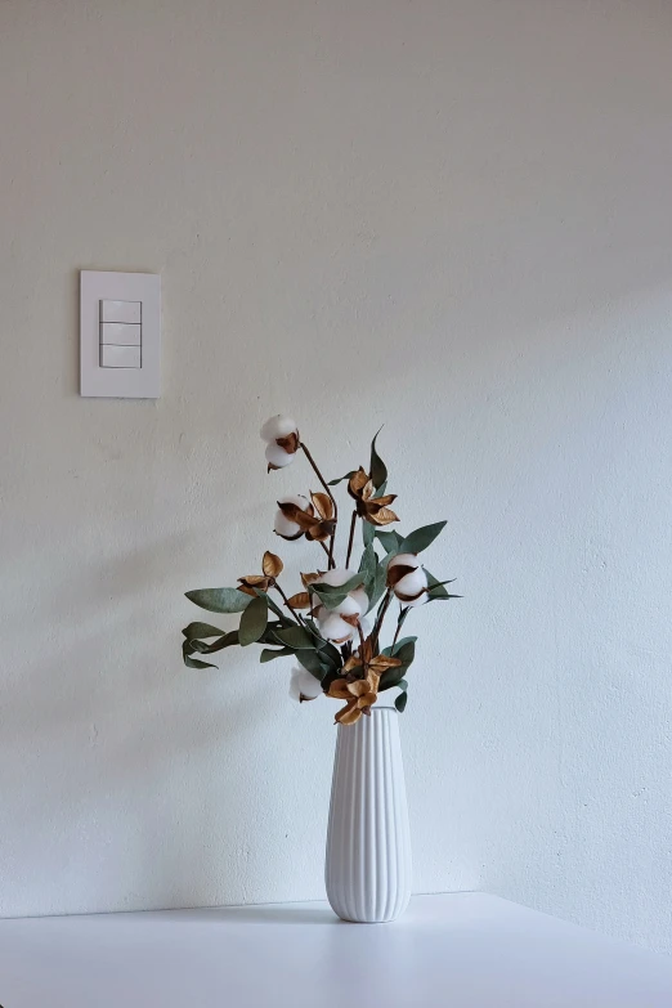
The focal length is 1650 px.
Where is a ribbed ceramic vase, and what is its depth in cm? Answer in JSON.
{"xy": [368, 823], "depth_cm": 148.7}
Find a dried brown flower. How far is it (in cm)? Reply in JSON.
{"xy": [368, 501], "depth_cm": 148.6}
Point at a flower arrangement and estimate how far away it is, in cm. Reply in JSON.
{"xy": [330, 591], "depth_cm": 144.6}
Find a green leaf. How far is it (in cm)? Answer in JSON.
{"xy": [219, 599], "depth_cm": 149.3}
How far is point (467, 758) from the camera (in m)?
1.658
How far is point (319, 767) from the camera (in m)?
1.619
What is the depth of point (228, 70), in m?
1.637
